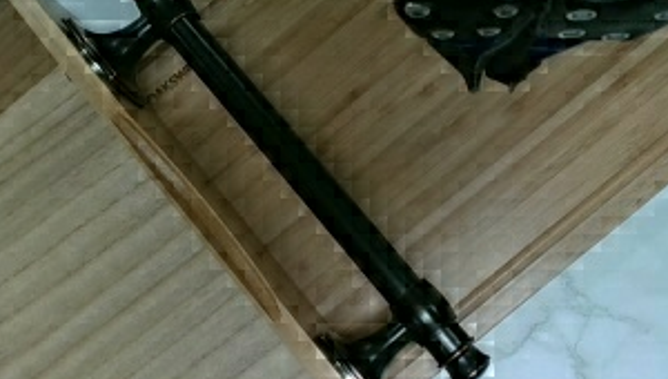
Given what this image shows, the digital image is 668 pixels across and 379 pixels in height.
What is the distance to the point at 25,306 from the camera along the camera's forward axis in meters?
0.444

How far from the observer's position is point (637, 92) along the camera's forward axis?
16.60 inches

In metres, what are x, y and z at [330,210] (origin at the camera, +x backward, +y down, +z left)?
(-0.369, 0.011, 0.002)

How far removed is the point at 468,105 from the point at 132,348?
0.260 meters

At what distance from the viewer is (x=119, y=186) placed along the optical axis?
0.448 meters

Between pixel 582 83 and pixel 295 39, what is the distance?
7.28 inches

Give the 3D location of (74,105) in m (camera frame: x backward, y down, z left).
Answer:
(-0.459, -0.055, 0.170)

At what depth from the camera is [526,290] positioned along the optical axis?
1.364 feet

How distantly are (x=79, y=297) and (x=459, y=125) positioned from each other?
265mm

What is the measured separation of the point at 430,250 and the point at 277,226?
9.8 centimetres

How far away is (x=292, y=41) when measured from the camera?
0.454 meters

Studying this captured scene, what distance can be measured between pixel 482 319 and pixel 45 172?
0.295 m

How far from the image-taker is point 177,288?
435 mm

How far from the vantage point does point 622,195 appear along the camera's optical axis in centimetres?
41.5

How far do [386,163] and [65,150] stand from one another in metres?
0.209

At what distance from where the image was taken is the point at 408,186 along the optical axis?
0.431m

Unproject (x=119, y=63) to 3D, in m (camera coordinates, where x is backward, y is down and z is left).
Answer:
(-0.418, -0.075, 0.128)

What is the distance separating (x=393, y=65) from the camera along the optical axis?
0.443 metres
